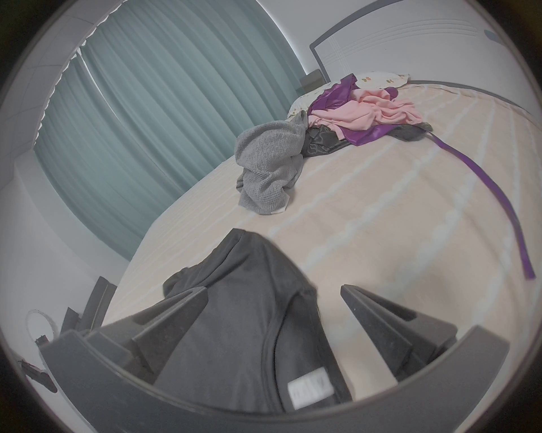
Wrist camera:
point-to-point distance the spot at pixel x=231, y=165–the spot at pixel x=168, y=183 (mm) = 1007
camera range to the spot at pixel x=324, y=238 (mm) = 163
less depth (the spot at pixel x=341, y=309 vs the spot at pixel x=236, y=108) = spot at pixel x=341, y=309
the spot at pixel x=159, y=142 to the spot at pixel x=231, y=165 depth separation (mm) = 313
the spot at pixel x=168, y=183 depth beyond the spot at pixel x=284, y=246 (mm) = 1118
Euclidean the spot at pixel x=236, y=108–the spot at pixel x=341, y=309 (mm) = 1508
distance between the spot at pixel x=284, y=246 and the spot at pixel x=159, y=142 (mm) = 1566
